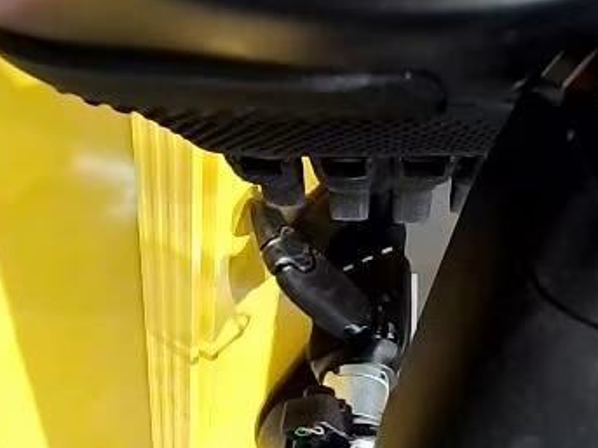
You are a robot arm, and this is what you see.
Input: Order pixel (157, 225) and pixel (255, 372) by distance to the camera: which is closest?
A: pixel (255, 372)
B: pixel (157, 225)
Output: B
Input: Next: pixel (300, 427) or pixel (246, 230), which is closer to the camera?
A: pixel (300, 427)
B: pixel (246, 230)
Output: A
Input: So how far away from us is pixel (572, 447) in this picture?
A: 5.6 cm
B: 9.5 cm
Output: A
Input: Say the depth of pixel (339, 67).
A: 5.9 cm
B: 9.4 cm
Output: A
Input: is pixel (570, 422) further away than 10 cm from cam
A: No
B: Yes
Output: A
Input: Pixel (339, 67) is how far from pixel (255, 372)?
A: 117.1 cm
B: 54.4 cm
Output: B
